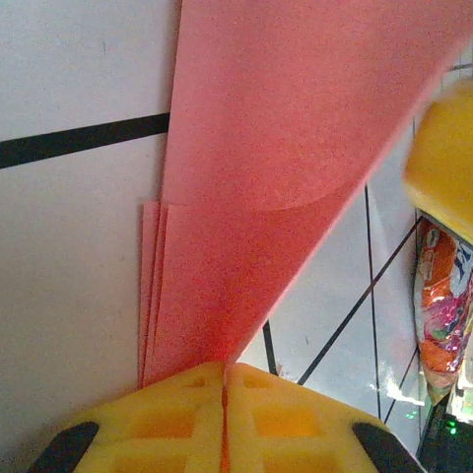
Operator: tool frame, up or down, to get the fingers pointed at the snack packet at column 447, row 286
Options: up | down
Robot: down
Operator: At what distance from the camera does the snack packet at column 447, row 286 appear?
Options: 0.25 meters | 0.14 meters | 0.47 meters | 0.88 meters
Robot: 0.25 meters
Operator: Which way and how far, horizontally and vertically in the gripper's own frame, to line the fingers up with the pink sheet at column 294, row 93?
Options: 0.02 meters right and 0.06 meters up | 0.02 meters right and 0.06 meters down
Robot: 0.02 meters right and 0.06 meters up
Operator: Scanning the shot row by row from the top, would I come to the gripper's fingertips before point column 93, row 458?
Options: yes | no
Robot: yes
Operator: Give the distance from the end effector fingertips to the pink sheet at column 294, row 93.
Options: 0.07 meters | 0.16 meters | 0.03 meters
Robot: 0.07 meters
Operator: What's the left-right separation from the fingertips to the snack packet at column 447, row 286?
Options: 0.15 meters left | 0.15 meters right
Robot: 0.15 meters right
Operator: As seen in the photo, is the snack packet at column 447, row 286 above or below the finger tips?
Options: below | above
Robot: above
